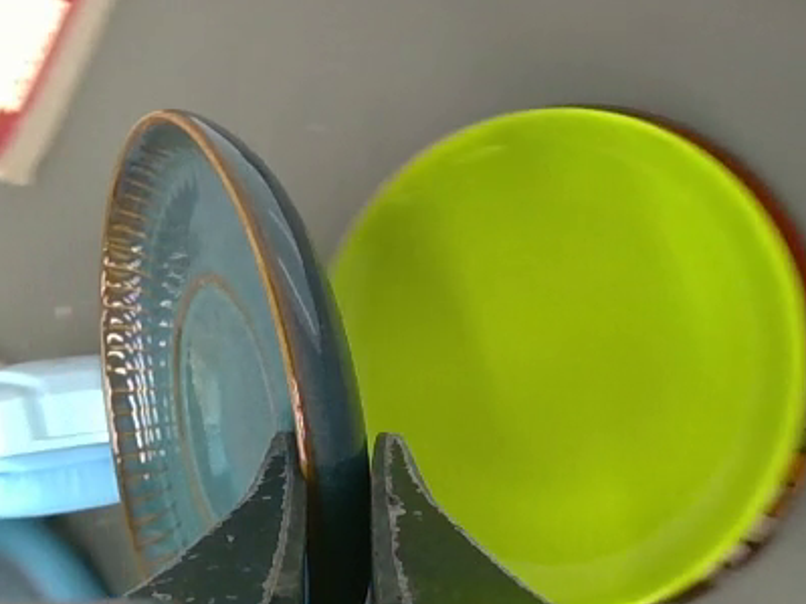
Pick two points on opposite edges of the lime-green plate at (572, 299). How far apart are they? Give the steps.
Real size ≈ 15.1 cm
Edge pixels: (410, 163), (764, 517)
Apparent size = √((764 - 410)² + (517 - 163)²) = 501 px
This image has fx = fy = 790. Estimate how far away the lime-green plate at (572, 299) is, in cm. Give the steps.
Distance = focal length · real size / apparent size = 790 · 15.1 / 501 = 23.8 cm
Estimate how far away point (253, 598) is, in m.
0.075
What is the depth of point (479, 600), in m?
0.075
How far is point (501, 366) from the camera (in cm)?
25.9
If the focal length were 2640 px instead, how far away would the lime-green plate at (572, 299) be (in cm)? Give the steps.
Distance = focal length · real size / apparent size = 2640 · 15.1 / 501 = 79.6 cm
